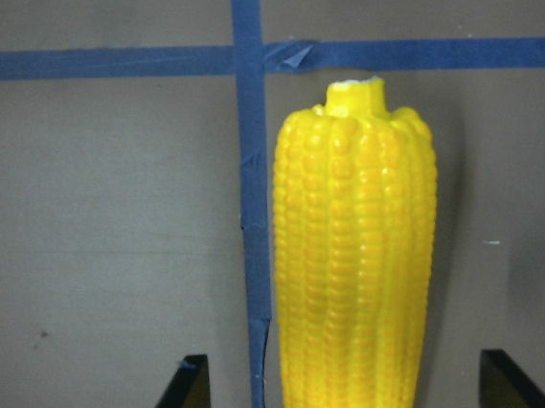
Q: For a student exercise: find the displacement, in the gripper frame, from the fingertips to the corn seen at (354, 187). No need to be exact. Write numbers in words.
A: One millimetre to the right, sixty-six millimetres up, thirty-two millimetres back
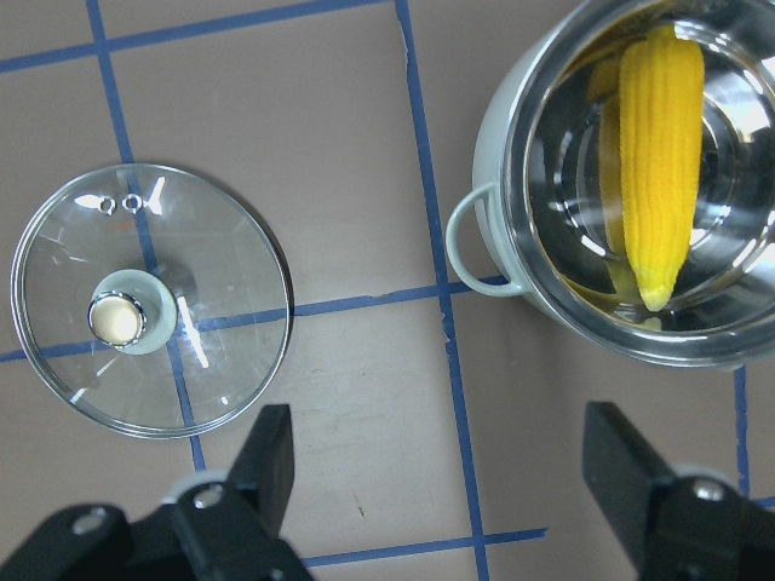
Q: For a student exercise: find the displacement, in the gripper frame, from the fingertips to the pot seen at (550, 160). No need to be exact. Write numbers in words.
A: Ninety-five millimetres to the right, seventy-seven millimetres up, two hundred eighty-four millimetres forward
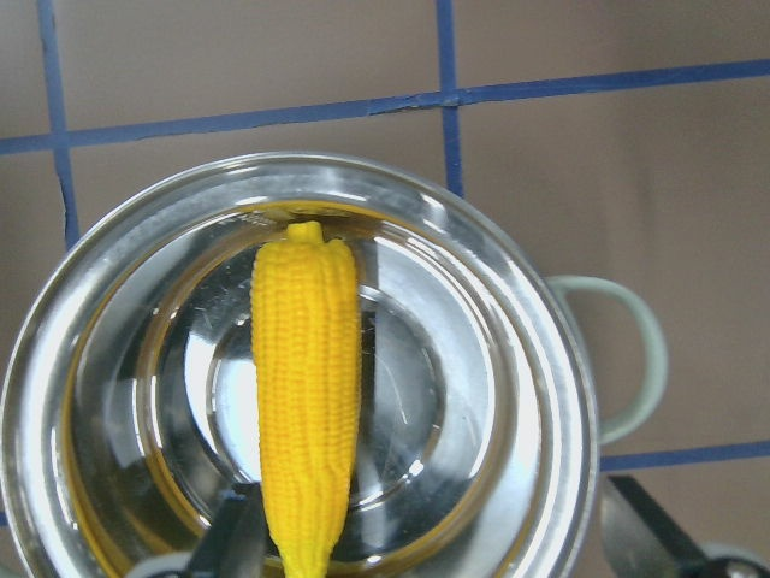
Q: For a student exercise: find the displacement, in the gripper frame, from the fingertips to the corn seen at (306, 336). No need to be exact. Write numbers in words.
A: Fifty-one millimetres to the left, twenty-six millimetres up, one hundred three millimetres forward
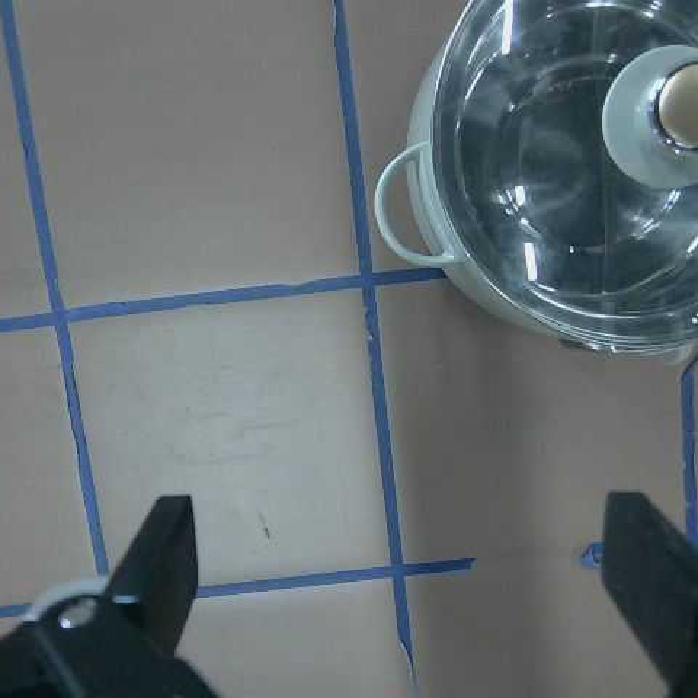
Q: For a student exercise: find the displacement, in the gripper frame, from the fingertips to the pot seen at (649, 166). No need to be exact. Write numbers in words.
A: One hundred thirty-three millimetres to the right, eighty-nine millimetres up, two hundred four millimetres forward
